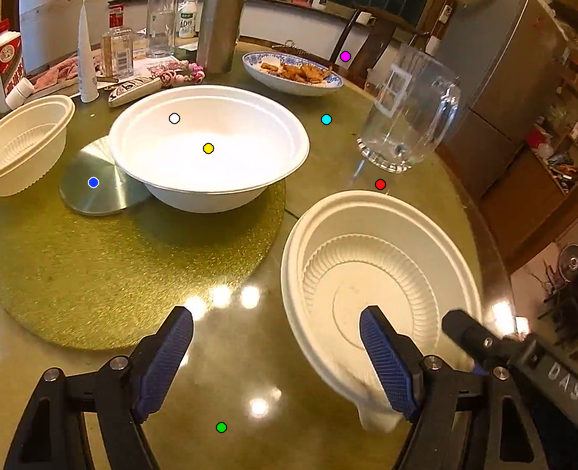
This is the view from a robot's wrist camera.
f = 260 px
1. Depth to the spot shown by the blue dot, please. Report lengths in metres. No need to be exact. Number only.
0.19
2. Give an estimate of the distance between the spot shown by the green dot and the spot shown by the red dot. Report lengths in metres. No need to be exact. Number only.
0.32
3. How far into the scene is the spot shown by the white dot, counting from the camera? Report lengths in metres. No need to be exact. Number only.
0.21
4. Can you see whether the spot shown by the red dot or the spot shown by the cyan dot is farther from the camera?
spot shown by the cyan dot
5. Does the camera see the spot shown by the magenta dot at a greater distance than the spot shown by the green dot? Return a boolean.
True
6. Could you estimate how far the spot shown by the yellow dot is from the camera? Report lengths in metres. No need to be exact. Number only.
0.23
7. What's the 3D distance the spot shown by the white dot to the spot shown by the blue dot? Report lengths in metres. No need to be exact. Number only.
0.10
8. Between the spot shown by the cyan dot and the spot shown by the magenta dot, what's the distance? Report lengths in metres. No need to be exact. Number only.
1.19
